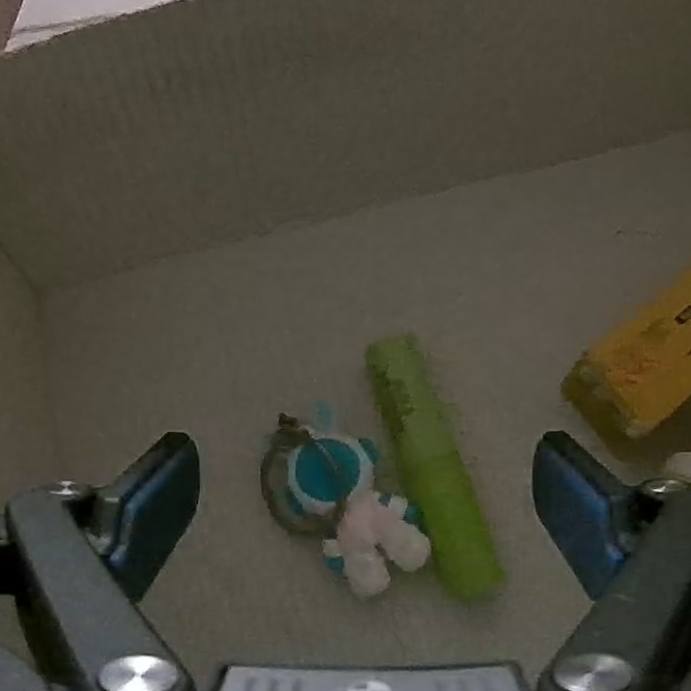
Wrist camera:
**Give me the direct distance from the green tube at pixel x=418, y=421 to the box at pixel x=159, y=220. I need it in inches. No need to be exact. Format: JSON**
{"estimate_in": 4}

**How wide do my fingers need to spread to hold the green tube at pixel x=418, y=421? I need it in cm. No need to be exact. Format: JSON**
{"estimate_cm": 2}

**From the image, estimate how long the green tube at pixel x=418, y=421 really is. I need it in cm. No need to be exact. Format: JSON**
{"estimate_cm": 8}

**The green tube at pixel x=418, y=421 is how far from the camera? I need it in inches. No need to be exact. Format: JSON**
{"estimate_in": 9}

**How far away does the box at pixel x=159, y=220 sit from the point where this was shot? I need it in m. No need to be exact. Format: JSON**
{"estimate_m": 0.25}

